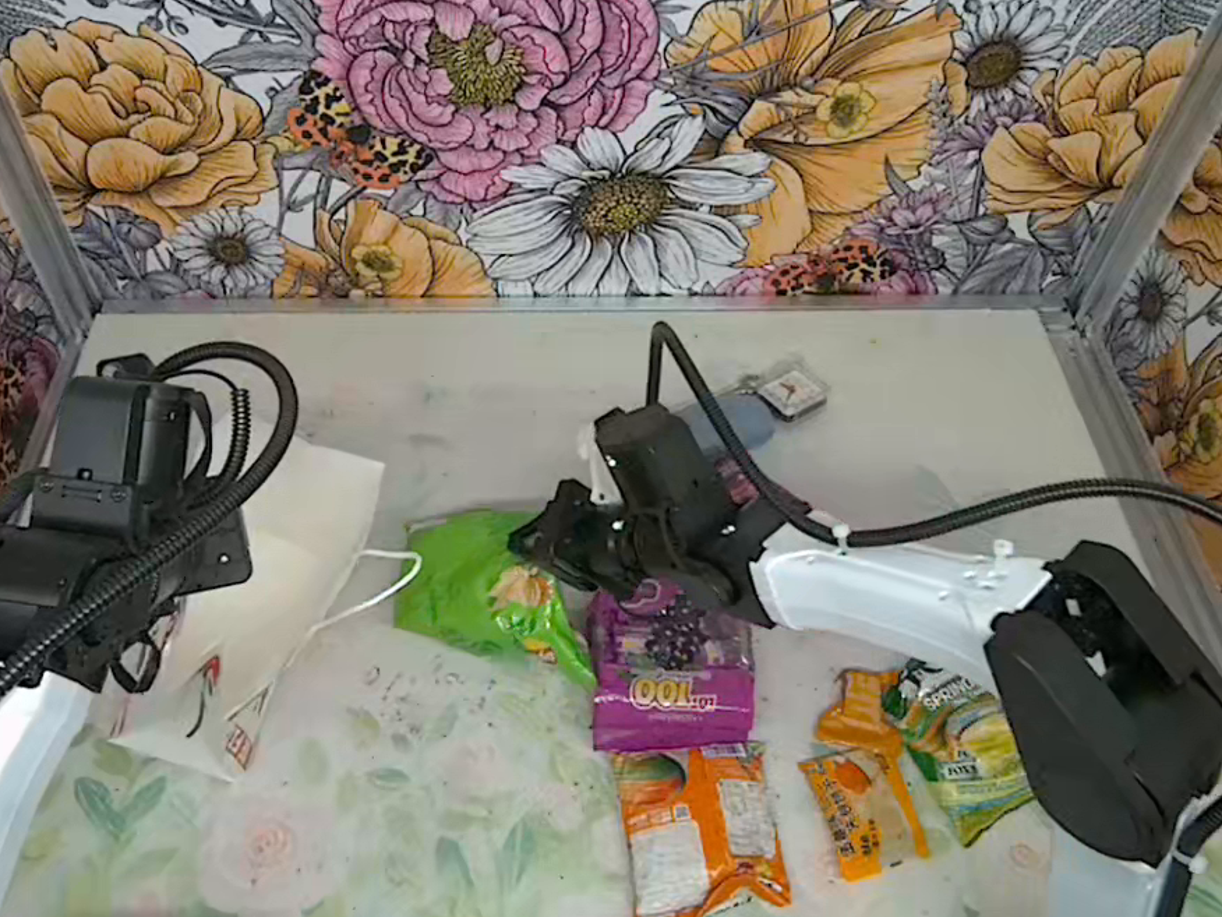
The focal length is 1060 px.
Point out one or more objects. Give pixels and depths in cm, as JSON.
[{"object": "orange white snack packet", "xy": [703, 833], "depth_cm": 81.5}, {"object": "small orange snack packet", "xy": [862, 793], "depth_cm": 86.2}, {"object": "small white tag card", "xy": [790, 394], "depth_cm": 112.5}]
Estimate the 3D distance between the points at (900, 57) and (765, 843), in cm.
73.2
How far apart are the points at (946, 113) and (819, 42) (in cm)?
16.7
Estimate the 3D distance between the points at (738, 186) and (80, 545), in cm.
85.3
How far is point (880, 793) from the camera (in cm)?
86.5
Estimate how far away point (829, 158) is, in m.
1.122
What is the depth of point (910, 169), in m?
1.139
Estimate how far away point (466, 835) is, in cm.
85.2
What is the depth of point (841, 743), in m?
0.893
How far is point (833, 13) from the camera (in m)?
0.998
